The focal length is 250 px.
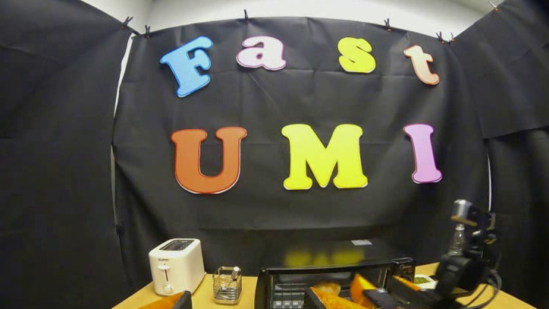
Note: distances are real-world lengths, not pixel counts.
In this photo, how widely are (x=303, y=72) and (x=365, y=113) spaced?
0.324m

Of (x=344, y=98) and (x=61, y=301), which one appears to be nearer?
(x=61, y=301)

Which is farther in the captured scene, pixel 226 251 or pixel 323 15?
pixel 323 15

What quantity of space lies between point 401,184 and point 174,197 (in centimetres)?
88.9

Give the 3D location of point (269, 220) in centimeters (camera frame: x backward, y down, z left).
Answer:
(-83.9, 26.8, 1.5)

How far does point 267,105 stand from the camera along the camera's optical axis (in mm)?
957

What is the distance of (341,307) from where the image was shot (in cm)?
10.5

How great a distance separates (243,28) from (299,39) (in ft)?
0.891

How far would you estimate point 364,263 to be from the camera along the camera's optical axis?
0.383 metres

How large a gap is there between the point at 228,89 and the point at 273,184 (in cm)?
47.3

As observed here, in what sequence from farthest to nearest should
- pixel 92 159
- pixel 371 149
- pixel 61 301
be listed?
pixel 371 149 → pixel 92 159 → pixel 61 301

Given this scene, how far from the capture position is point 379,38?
1.054 meters

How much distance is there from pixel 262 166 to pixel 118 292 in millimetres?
832

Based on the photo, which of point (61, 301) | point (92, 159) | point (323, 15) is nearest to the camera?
point (61, 301)

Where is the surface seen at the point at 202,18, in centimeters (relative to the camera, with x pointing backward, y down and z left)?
(-114.7, -90.7, 37.8)

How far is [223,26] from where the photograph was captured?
3.382 ft

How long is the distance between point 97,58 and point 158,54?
30.2cm

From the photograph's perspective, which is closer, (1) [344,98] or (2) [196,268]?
(2) [196,268]

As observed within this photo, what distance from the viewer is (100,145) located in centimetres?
76.4

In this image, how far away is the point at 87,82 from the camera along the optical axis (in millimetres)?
710

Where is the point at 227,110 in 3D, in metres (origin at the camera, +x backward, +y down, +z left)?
(-0.945, -0.203, 0.182)

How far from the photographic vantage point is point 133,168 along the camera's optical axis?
84.0 centimetres

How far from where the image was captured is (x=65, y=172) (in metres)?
0.593
